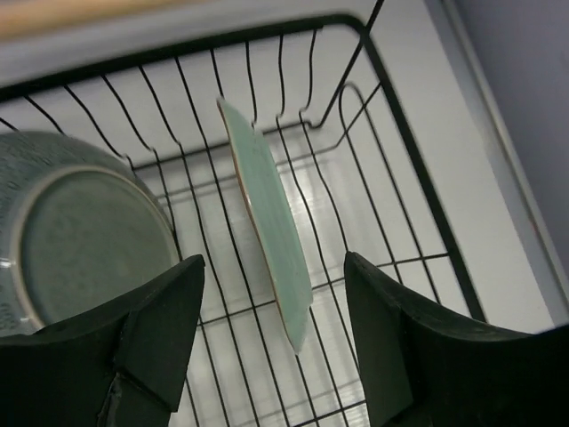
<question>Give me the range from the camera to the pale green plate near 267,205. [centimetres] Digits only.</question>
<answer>21.5</answer>
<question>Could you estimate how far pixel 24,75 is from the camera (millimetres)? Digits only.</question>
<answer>378</answer>
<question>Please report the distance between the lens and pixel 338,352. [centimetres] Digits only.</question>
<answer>35.8</answer>
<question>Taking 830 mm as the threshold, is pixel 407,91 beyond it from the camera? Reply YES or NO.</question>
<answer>NO</answer>
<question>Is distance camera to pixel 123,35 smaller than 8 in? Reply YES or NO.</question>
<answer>NO</answer>
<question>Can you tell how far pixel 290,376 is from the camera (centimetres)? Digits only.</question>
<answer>35.0</answer>
